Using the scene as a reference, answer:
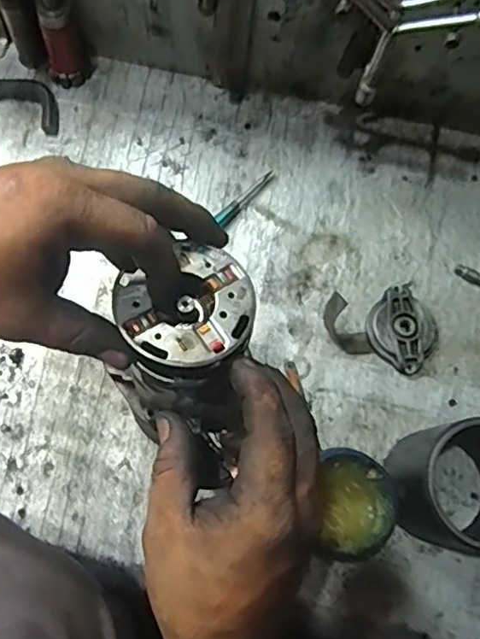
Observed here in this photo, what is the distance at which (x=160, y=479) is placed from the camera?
0.293 meters

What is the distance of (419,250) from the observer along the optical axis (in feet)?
2.222

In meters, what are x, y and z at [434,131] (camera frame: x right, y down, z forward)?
(0.225, -0.219, 0.728)

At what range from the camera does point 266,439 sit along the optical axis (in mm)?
276

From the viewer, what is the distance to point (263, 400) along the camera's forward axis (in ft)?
0.940

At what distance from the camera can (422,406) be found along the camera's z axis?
628 mm

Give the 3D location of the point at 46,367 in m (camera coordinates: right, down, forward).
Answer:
(-0.202, 0.051, 0.595)

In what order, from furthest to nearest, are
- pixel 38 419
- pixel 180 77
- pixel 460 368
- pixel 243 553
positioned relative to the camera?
pixel 180 77 → pixel 460 368 → pixel 38 419 → pixel 243 553

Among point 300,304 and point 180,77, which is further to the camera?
point 180,77

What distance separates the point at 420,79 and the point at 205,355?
1.646 feet

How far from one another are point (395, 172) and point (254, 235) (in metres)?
0.183

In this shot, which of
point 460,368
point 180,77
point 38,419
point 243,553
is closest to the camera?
point 243,553

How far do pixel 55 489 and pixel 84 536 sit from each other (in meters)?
0.054

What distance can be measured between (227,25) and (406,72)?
19.6 cm

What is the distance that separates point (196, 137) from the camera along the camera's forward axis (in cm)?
69.4

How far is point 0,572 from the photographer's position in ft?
1.077

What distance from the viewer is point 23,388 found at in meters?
0.588

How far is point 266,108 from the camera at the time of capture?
0.712m

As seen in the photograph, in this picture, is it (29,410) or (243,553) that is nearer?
(243,553)

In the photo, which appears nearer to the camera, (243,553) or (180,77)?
(243,553)

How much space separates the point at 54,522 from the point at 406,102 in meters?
0.600

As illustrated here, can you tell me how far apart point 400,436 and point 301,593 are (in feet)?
0.605

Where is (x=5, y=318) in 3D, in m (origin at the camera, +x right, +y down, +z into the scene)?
(-0.109, 0.000, 0.265)
